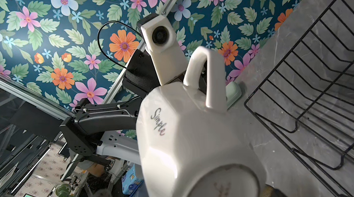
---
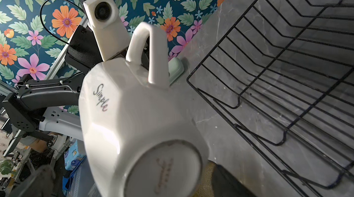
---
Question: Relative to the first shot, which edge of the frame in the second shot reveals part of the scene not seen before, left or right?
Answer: right

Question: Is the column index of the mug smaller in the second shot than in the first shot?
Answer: yes

